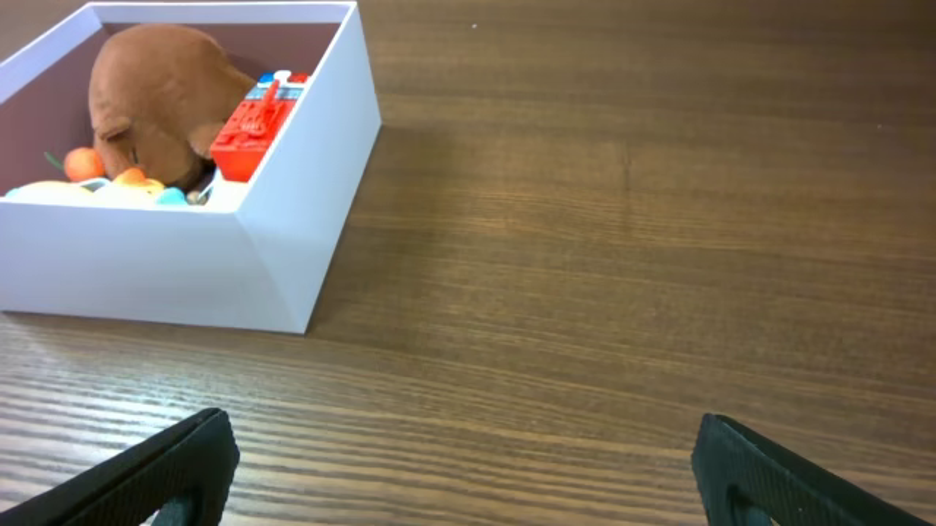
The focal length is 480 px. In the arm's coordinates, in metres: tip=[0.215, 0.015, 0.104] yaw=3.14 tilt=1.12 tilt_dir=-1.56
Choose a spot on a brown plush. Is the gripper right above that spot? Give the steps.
Brown plush: pixel (167, 92)
Going straight down, the gripper lands: below the image
Offset right in the image ~ -0.173 m
Offset up in the image ~ 0.214 m
Image right, in the arm's axes = (cos(yaw), sin(yaw)) = (cos(3.14), sin(3.14)) = (-1.000, 0.002)
Image up, in the arm's axes = (-sin(yaw), cos(yaw)) = (-0.002, -1.000)
Move = offset right * image right + offset up * image up = -0.173 * (-1.000, 0.002) + 0.214 * (-0.002, -1.000) = (0.173, -0.214) m
Goal = tip + move = (0.215, 0.015) + (0.173, -0.214) = (0.388, -0.199) m
Distance to move = sqrt(0.173**2 + (-0.214)**2) = 0.275 m
Lined up (within 0.02 m)? 0.275 >= 0.02, so no
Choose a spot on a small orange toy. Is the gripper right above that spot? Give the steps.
Small orange toy: pixel (82, 165)
Going straight down, the gripper lands: below the image
Offset right in the image ~ -0.226 m
Offset up in the image ~ 0.185 m
Image right, in the arm's axes = (cos(yaw), sin(yaw)) = (cos(3.14), sin(3.14)) = (-1.000, 0.002)
Image up, in the arm's axes = (-sin(yaw), cos(yaw)) = (-0.002, -1.000)
Move = offset right * image right + offset up * image up = -0.226 * (-1.000, 0.002) + 0.185 * (-0.002, -1.000) = (0.226, -0.185) m
Goal = tip + move = (0.215, 0.015) + (0.226, -0.185) = (0.441, -0.170) m
Distance to move = sqrt(0.226**2 + (-0.185)**2) = 0.292 m
Lined up (within 0.02 m)? 0.292 >= 0.02, so no
